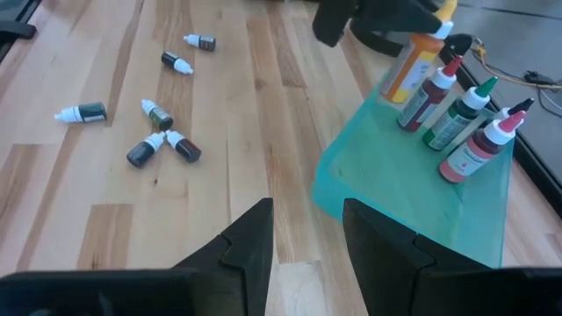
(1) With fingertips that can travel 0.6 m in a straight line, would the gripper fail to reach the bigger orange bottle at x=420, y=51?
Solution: No.
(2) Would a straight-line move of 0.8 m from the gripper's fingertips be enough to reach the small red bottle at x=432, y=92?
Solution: Yes.
